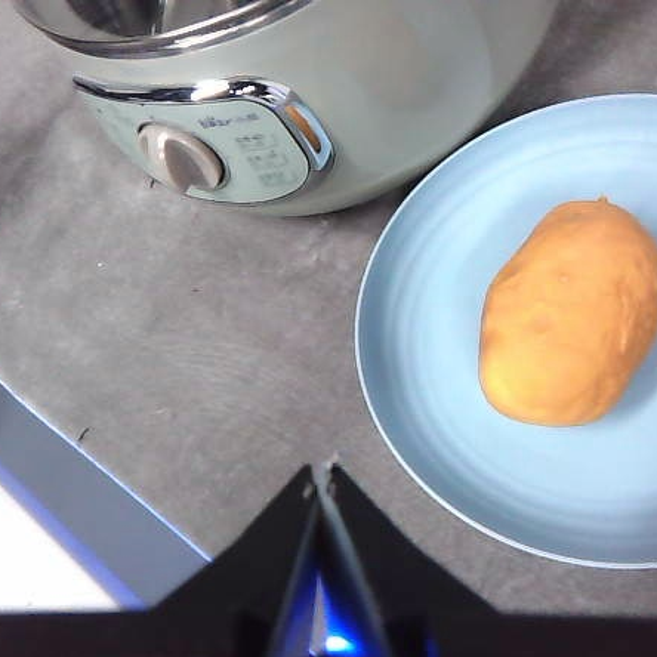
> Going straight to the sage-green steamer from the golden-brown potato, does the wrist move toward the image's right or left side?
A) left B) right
A
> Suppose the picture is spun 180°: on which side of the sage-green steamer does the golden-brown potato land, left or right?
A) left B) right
A
